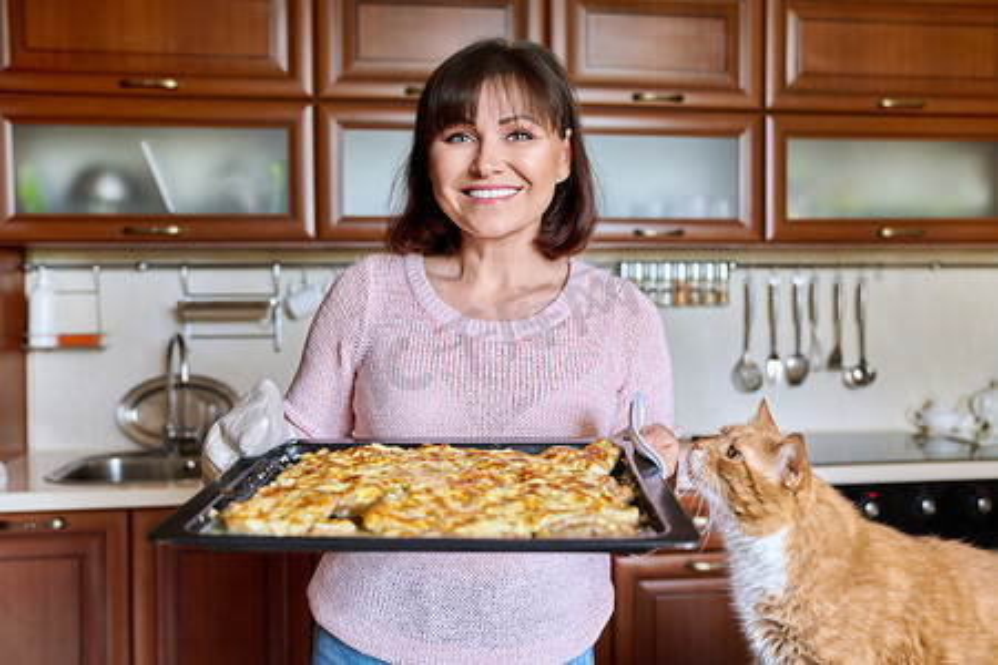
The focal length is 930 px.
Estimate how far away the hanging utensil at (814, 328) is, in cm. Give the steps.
Endpoints: (811, 275), (817, 369)
Physical size ≈ 31.2 cm
Size in pixels = √((817 - 811)² + (369 - 275)²) = 94 px
Depth = focal length · physical size / size in pixels = 930 · 31.2 / 94 = 308.7 cm
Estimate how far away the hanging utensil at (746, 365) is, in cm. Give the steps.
Endpoints: (746, 276), (760, 389)
Physical size ≈ 37.5 cm
Size in pixels = √((760 - 746)² + (389 - 276)²) = 114 px
Depth = focal length · physical size / size in pixels = 930 · 37.5 / 114 = 305.9 cm
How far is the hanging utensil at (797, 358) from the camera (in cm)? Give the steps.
Endpoints: (797, 278), (789, 386)
Physical size ≈ 35.5 cm
Size in pixels = √((797 - 789)² + (386 - 278)²) = 108 px
Depth = focal length · physical size / size in pixels = 930 · 35.5 / 108 = 305.7 cm
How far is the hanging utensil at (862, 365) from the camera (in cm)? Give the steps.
Endpoints: (859, 275), (859, 388)
Physical size ≈ 37.6 cm
Size in pixels = 388 - 275 = 113 px
Depth = focal length · physical size / size in pixels = 930 · 37.6 / 113 = 309.5 cm
